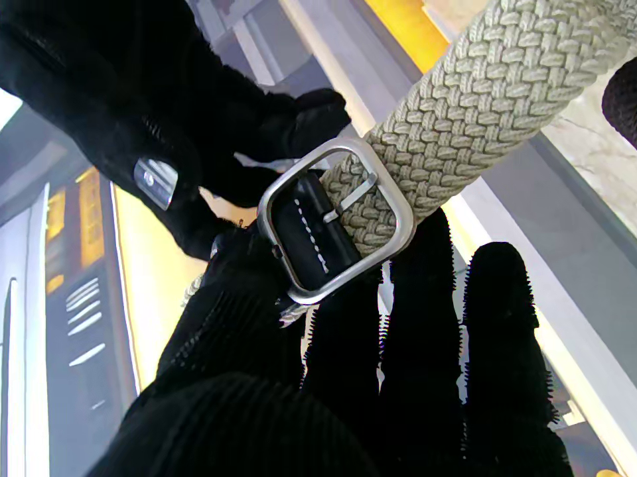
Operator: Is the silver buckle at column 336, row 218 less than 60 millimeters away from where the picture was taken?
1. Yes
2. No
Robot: 2. No
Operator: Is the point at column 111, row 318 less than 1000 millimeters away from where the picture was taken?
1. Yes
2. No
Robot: 1. Yes
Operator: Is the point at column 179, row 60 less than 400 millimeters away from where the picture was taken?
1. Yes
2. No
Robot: 1. Yes
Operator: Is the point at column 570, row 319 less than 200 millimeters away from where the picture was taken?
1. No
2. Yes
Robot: 1. No
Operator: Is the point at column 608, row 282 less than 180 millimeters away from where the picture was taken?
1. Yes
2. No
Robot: 2. No
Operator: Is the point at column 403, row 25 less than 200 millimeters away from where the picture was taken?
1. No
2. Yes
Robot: 1. No
